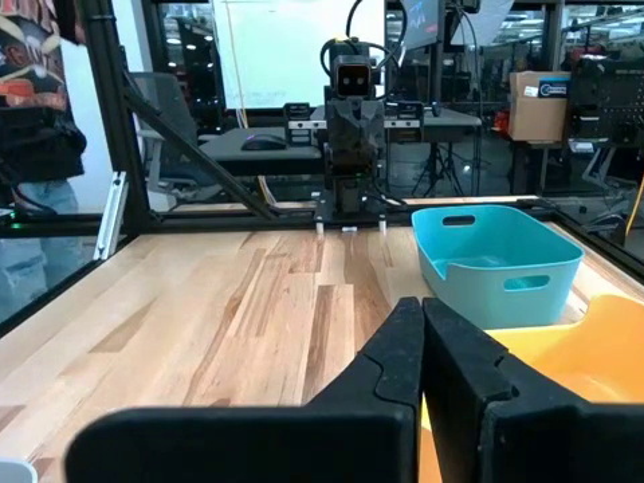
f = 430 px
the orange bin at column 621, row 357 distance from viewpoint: 342 mm
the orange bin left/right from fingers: Right 178 mm
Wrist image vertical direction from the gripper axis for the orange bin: Down
